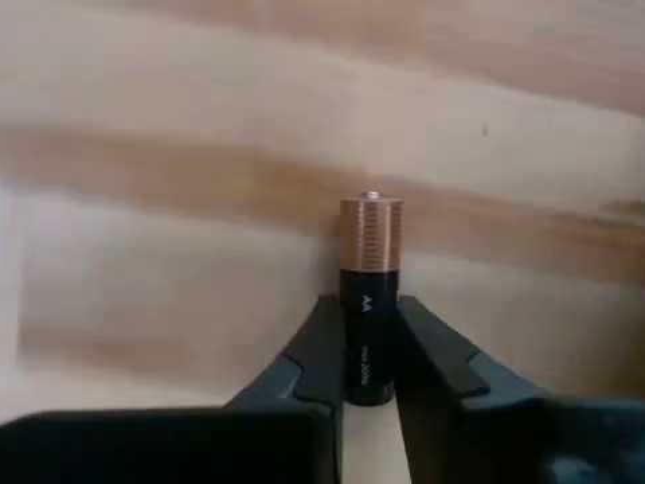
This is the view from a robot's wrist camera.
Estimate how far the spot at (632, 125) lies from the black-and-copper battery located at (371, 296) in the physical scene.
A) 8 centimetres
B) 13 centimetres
A

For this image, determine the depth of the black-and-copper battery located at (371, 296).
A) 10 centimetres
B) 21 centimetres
A

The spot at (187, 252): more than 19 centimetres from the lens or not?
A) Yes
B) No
B

